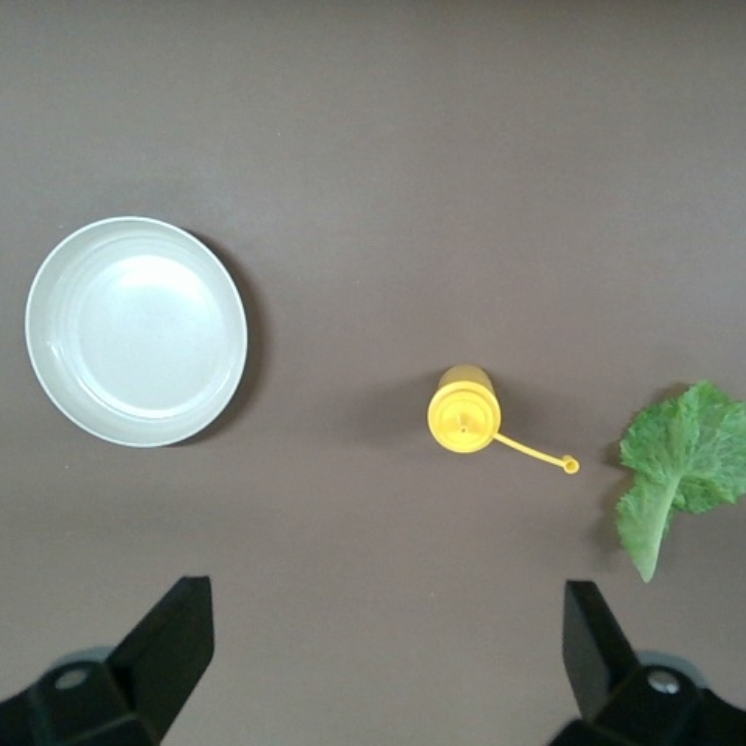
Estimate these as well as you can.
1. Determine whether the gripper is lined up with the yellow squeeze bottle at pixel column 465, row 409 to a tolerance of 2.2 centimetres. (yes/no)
no
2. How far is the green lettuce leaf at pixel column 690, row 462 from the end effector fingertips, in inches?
16.0 inches
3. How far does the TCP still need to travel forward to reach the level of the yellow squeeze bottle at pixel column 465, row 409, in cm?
21.6 centimetres
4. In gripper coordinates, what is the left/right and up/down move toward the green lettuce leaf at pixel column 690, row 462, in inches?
9.0 inches right, 2.0 inches down
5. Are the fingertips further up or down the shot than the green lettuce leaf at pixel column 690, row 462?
down
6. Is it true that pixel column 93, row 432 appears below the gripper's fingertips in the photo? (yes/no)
no
